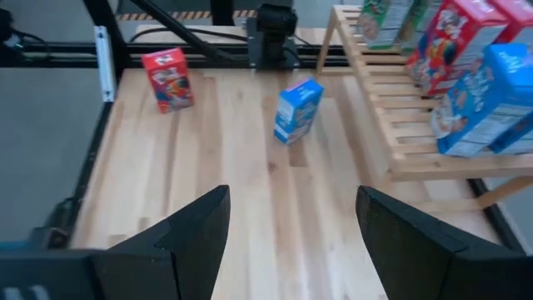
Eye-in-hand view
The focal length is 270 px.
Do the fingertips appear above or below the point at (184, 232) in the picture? In the picture, the fingertips are above the point at (184, 232).
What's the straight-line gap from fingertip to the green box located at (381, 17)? The green box located at (381, 17) is 44.6 cm away.
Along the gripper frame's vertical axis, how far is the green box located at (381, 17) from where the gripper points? In gripper coordinates, the vertical correction needed to align with the green box located at (381, 17) is 10.9 cm up.
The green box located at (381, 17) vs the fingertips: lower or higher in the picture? In the picture, the green box located at (381, 17) appears higher than the fingertips.
